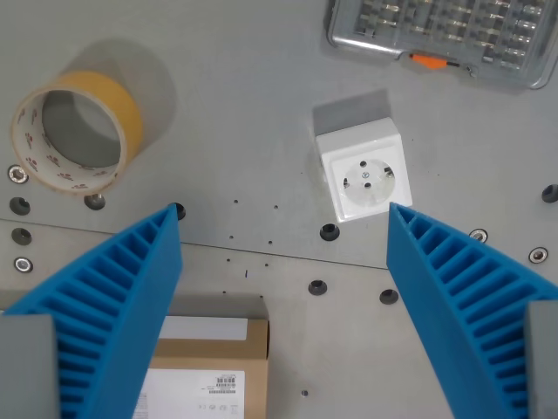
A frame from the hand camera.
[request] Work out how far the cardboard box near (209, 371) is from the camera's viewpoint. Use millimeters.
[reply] 470
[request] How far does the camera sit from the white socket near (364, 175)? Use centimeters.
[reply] 42.2
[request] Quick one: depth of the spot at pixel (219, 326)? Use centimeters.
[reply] 50.3
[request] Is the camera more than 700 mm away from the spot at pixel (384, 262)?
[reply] nope
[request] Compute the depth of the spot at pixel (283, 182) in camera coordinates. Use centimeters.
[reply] 46.0
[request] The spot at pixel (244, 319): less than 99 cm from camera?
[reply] yep
